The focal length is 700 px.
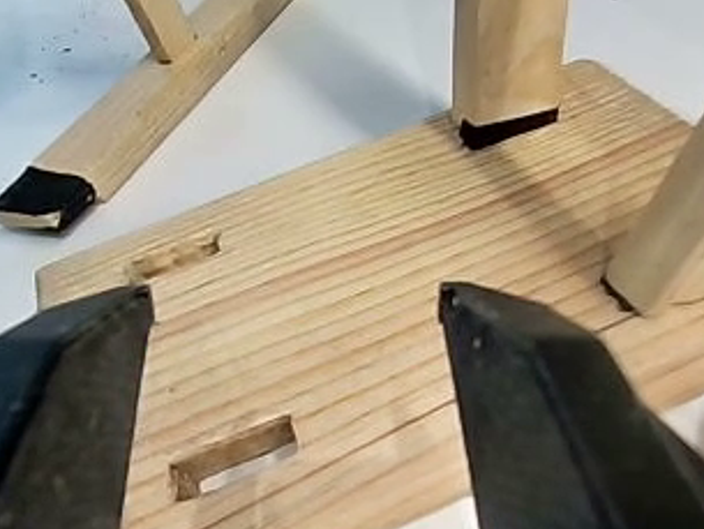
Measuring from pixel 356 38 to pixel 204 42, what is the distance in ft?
0.26

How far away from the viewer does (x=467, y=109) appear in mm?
251

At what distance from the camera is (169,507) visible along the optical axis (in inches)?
7.02

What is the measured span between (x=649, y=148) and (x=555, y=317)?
0.17m

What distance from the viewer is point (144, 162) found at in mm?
328

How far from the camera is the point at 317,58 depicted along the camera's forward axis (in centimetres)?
36.5

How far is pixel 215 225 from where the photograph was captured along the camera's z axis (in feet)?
0.82

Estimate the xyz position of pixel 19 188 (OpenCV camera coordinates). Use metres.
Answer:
(-0.148, -0.034, 0.306)

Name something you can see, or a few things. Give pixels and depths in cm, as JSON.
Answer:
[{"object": "board", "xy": [520, 266], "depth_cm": 21.2}]

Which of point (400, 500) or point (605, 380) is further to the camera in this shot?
point (400, 500)

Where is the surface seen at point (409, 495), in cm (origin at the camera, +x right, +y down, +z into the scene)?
(1.5, 5.9, 18.1)

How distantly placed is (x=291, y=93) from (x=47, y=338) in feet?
0.94

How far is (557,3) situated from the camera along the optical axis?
0.747 feet

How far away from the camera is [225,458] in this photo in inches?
7.46

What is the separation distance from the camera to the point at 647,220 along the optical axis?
18.1 centimetres

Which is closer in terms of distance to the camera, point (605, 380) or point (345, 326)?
point (605, 380)

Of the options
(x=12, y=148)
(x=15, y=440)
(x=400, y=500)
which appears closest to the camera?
(x=15, y=440)
